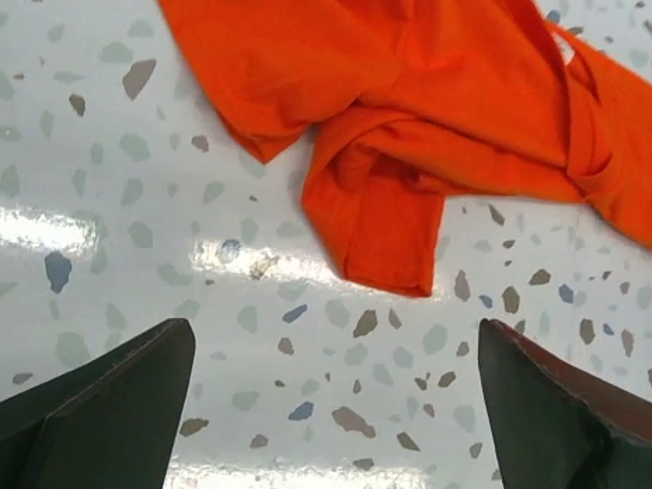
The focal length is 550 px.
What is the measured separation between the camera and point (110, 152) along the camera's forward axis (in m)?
0.309

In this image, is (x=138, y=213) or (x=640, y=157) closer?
(x=138, y=213)

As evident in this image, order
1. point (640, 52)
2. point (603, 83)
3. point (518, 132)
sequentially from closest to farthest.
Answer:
point (518, 132) < point (603, 83) < point (640, 52)

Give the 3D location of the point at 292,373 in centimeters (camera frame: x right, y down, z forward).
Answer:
(-1.9, 7.6, 32.5)

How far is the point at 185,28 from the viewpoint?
0.326 metres

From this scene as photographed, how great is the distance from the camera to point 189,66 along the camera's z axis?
323mm

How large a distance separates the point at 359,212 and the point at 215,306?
105 mm

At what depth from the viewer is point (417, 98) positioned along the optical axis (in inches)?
12.59

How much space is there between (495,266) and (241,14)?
23.3 centimetres

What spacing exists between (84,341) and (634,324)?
0.383m

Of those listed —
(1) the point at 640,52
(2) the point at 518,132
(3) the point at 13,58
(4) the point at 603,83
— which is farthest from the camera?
(1) the point at 640,52

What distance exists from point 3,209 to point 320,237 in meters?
0.170

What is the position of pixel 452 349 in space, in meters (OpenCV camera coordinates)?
(0.084, 0.070, 0.358)

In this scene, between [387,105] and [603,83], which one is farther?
[603,83]

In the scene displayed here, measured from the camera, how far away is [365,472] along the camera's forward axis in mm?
331

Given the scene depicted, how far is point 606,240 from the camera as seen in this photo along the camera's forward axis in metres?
0.409

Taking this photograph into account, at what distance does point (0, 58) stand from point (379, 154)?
21.2cm

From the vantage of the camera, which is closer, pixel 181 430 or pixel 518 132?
pixel 181 430

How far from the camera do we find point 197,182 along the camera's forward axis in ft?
1.054

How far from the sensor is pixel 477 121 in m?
0.340

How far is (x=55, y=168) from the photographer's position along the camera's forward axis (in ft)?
0.984

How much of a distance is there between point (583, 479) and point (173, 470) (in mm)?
267

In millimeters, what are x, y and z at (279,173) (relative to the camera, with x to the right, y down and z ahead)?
(-28, -44, 337)
